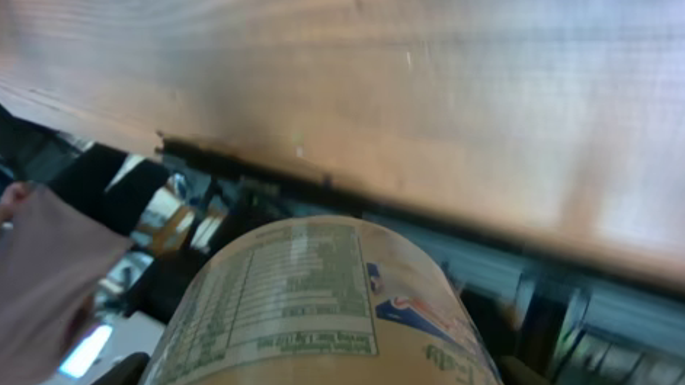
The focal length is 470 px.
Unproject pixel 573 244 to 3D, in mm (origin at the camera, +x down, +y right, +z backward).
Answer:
(34, 151, -308)

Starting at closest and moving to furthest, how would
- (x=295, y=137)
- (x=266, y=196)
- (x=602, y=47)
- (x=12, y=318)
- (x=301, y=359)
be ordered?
(x=301, y=359) → (x=602, y=47) → (x=295, y=137) → (x=266, y=196) → (x=12, y=318)

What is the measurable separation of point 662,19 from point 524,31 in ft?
0.166

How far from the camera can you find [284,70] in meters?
0.312

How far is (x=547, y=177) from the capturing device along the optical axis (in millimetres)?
272

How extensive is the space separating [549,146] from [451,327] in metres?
0.201

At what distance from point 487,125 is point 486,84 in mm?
29

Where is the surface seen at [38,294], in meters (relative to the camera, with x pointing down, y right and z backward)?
(0.329, -0.981, -1.486)

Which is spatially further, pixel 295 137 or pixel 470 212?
pixel 295 137

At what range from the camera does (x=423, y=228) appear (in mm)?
385

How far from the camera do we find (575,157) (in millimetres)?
249

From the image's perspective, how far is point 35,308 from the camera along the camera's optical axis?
1.481 meters

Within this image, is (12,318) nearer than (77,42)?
No

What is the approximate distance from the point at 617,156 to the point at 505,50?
0.079 meters

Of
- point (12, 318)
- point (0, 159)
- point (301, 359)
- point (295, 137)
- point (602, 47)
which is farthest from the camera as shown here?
point (0, 159)

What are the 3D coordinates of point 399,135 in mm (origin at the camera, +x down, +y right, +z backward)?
(-37, 37, -308)

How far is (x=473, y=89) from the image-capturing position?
24.7cm

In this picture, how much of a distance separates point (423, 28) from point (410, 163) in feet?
0.369

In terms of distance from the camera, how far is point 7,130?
3162 mm

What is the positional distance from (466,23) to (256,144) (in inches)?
9.56

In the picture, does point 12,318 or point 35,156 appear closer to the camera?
point 12,318

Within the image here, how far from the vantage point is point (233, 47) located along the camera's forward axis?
0.320 m

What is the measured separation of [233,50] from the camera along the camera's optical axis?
1.060 feet
